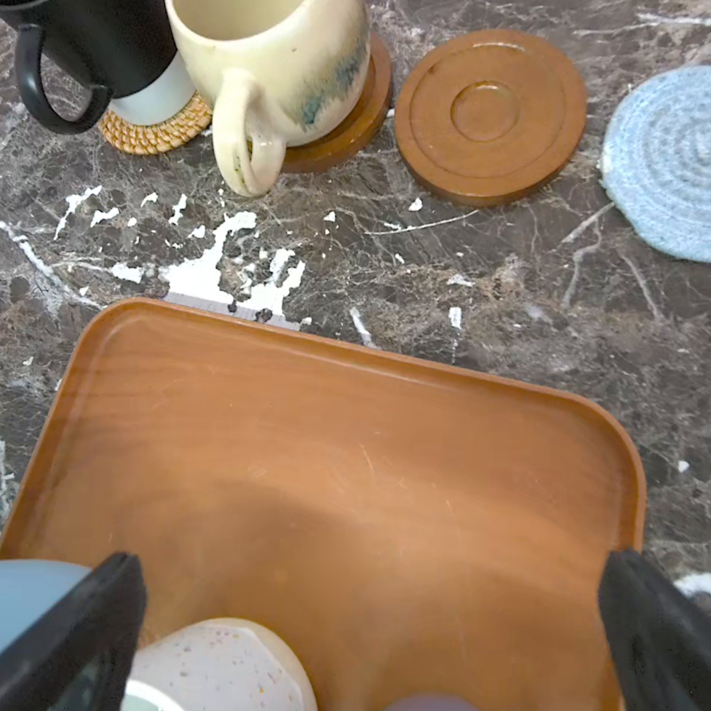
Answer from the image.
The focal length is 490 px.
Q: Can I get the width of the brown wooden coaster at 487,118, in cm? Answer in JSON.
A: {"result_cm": 10.9}
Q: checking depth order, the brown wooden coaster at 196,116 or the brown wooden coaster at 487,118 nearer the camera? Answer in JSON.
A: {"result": "brown wooden coaster at 487,118"}
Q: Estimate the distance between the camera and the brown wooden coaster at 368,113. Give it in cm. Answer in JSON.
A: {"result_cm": 30.3}
